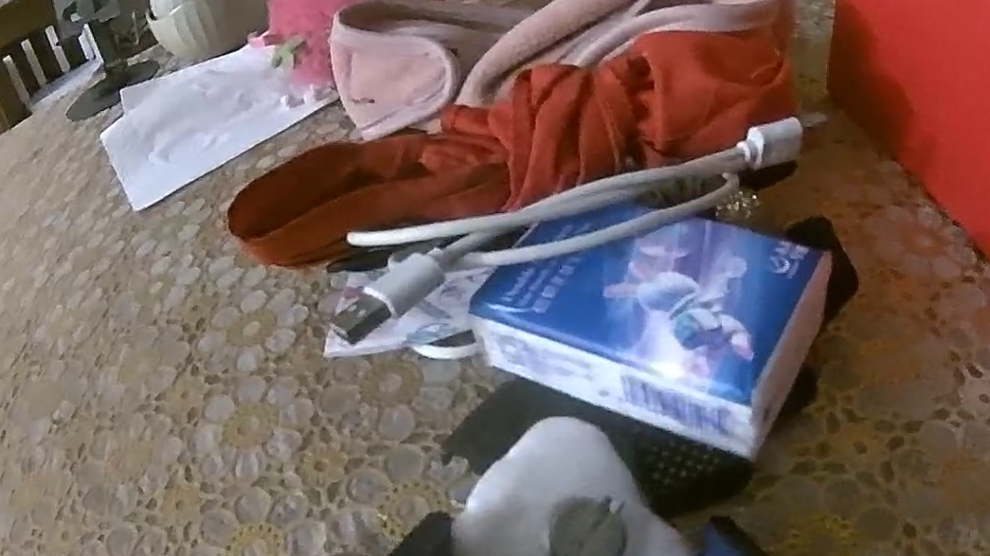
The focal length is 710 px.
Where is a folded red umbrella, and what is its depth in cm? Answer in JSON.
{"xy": [564, 128], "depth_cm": 21.0}
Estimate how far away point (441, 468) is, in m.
0.193
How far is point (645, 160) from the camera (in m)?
0.220
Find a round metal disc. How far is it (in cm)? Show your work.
Position in the image: (583, 545)
Edge pixels: (549, 538), (628, 538)
Size in pixels = 628 − 549 = 79 px
Real size ≈ 1.5 cm
Distance from the camera = focal length × real size ÷ size in pixels = 710 × 1.5 ÷ 79 = 13.5 cm
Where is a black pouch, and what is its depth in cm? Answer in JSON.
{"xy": [677, 464], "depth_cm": 17.2}
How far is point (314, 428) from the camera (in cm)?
20.5
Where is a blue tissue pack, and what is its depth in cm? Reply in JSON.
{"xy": [658, 313], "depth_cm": 15.4}
